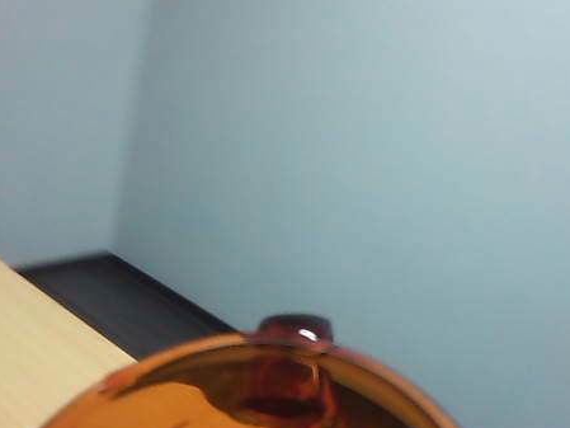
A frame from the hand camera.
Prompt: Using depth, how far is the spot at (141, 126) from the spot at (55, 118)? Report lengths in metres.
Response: Looks like 0.342 metres.

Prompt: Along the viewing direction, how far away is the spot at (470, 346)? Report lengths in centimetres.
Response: The camera is 161.8 centimetres from the spot at (470, 346).

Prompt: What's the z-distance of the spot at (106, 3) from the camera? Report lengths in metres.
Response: 2.275 metres.

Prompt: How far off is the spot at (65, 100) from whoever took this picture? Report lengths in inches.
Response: 90.1 inches, roughly.

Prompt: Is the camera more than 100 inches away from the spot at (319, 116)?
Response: No

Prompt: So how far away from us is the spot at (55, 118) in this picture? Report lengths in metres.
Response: The depth is 2.288 metres.

